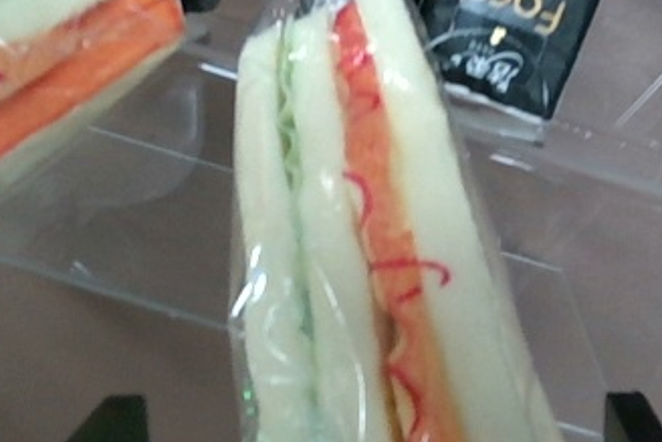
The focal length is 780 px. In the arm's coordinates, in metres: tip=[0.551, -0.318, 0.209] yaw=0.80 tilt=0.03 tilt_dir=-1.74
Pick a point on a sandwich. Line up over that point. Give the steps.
Sandwich: at (386, 338)
Where the gripper would land: (383, 401)
Offset right in the picture ≈ 0.002 m
Offset up in the picture ≈ 0.016 m
Picture right, in the arm's axes = (cos(yaw), sin(yaw)) = (cos(0.80), sin(0.80)) = (0.697, 0.717)
Picture up, in the arm's axes = (-sin(yaw), cos(yaw)) = (-0.717, 0.697)
Move = offset right * picture right + offset up * picture up = 0.002 * (0.697, 0.717) + 0.016 * (-0.717, 0.697) = (-0.010, 0.013) m
Goal = tip + move = (0.551, -0.318) + (-0.010, 0.013) = (0.541, -0.305) m
Length of the move = sqrt((-0.010)^2 + 0.013^2) = 0.016 m
Already lined up (within 0.02 m)? 0.016 < 0.02, so yes
